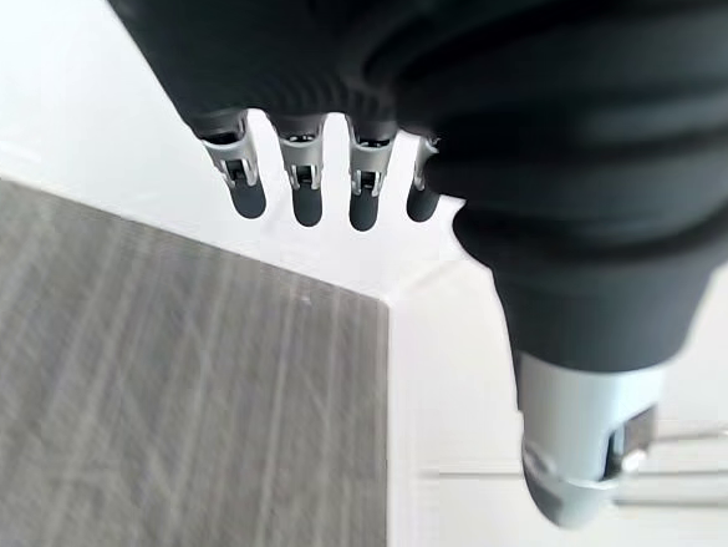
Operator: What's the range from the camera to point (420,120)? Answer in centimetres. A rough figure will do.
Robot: About 6cm
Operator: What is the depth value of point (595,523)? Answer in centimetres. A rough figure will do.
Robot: About 42cm
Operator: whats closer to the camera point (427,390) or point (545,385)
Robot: Point (545,385)
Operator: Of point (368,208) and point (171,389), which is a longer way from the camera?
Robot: Point (171,389)
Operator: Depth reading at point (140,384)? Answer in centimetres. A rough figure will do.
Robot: About 62cm
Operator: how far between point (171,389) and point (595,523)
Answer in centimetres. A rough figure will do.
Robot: About 64cm
